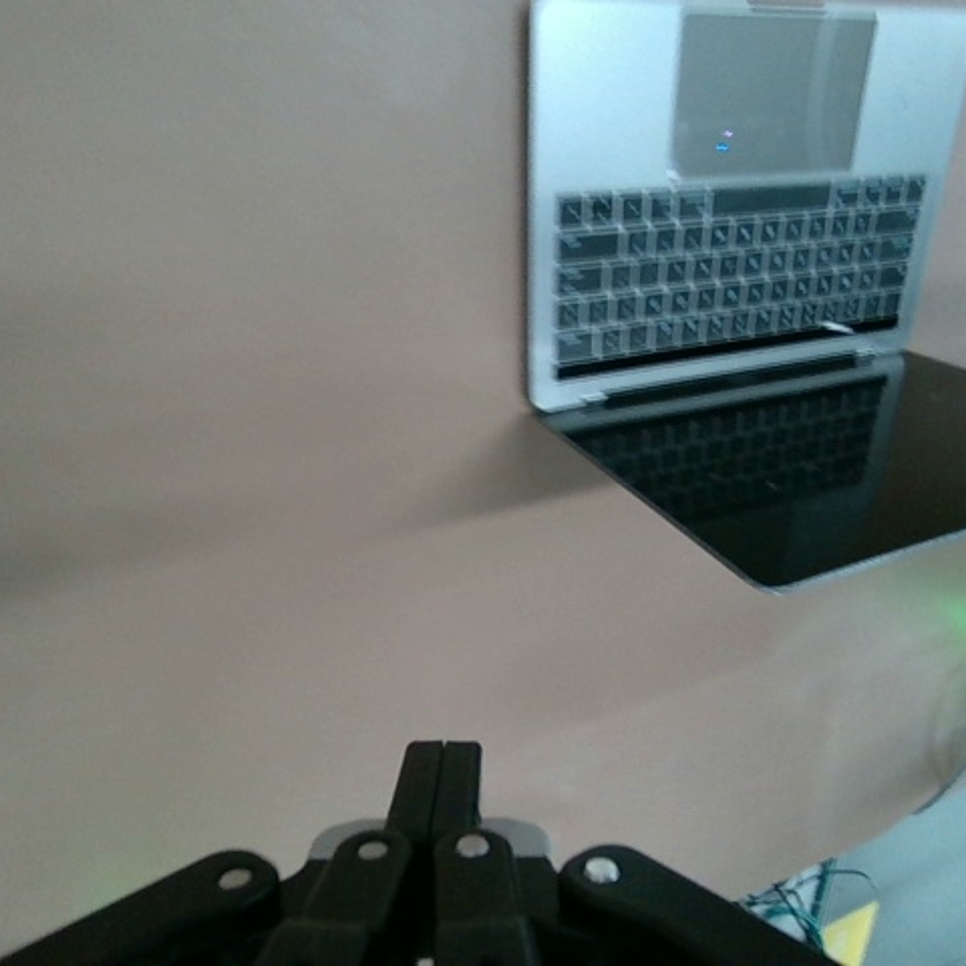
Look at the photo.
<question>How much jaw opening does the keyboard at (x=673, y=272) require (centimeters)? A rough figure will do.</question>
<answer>10 centimeters</answer>
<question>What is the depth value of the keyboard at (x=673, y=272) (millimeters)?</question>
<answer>458 millimeters</answer>
